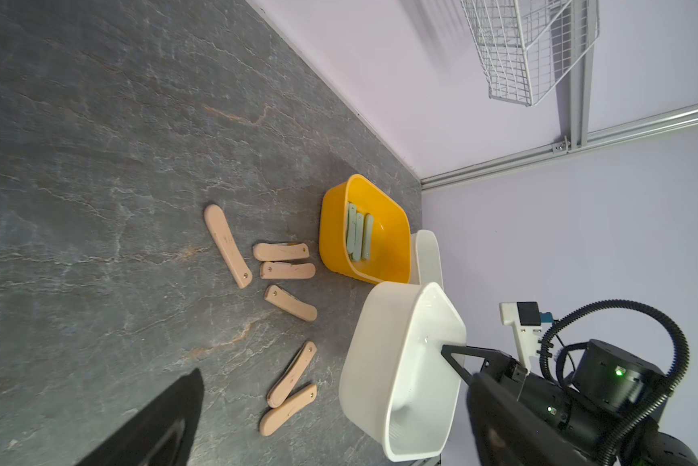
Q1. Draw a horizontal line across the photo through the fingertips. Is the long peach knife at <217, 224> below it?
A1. No.

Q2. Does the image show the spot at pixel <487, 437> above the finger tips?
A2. No.

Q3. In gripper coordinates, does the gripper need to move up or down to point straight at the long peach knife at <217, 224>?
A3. The gripper should go down.

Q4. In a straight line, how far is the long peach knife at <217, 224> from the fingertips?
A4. About 26.2 centimeters straight-line.

